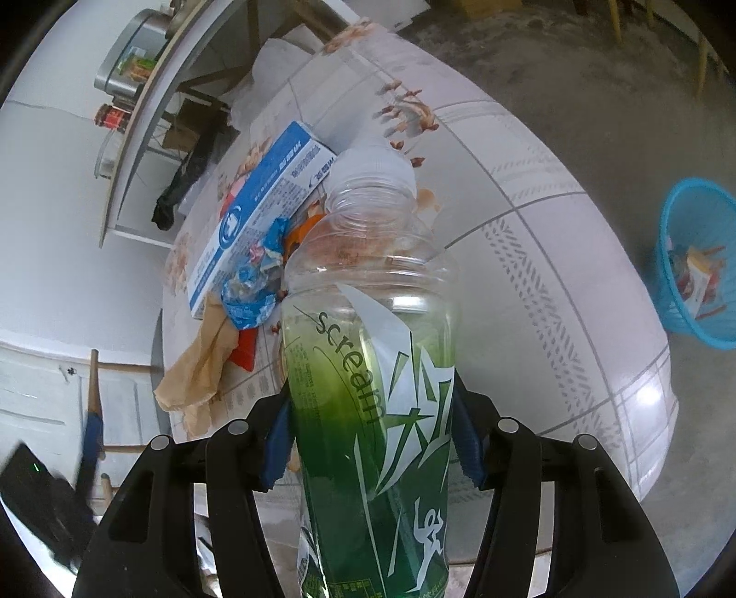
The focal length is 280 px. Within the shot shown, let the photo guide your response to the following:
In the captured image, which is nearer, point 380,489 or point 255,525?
point 255,525

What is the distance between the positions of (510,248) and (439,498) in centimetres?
11.6

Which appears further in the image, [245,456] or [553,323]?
[553,323]

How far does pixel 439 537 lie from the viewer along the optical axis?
8.2cm

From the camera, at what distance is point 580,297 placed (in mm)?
107

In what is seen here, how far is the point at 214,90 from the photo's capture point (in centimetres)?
121.4

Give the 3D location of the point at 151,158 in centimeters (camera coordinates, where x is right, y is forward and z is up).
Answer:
(-124.6, 104.7, 80.4)

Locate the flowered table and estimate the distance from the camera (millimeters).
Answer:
[552, 258], 117 millimeters

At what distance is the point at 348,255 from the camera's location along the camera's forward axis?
9.8 centimetres

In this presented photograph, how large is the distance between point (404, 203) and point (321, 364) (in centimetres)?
7.3

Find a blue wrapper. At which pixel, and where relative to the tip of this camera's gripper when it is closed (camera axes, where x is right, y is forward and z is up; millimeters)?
(251, 295), offset (-98, 78, 43)

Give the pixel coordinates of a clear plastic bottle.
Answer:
(373, 368)

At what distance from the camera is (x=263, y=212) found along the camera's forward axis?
0.202 m

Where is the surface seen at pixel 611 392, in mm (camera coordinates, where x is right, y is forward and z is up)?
(106, 90, -40)

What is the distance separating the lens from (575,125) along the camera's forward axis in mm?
474

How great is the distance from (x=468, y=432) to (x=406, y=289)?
5.1 centimetres

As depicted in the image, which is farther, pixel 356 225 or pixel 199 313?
pixel 199 313

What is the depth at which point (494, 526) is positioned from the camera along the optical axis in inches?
1.69

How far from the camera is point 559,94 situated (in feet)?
1.624

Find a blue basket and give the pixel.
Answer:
(695, 258)

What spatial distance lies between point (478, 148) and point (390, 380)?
0.145m
